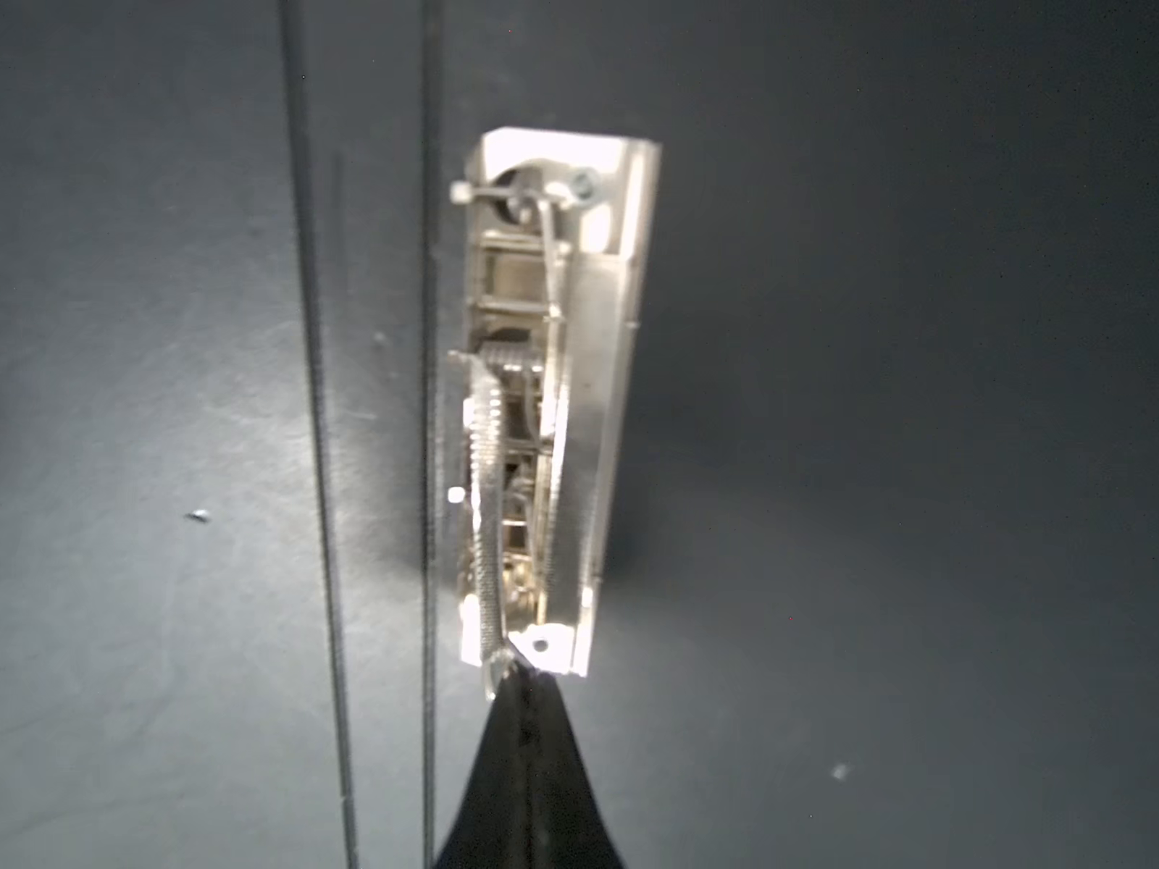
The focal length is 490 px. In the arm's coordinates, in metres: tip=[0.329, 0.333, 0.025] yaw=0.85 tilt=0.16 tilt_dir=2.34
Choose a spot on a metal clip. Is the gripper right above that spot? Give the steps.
Metal clip: at (558, 194)
Where the gripper would land: (528, 655)
Offset right in the image ≈ 0.005 m
Offset up in the image ≈ 0.085 m
Image right, in the arm's axes = (cos(yaw), sin(yaw)) = (cos(0.85), sin(0.85)) = (0.660, 0.751)
Image up, in the arm's axes = (-sin(yaw), cos(yaw)) = (-0.751, 0.660)
Move = offset right · image right + offset up · image up = 0.005 · (0.660, 0.751) + 0.085 · (-0.751, 0.660) = (-0.061, 0.060) m
New position = tip + move = (0.329, 0.333) + (-0.061, 0.060) = (0.268, 0.393) m
Distance to move = √((-0.061)² + 0.060²) = 0.086 m
Lined up (within 0.02 m)? 0.086 ≥ 0.02, so no
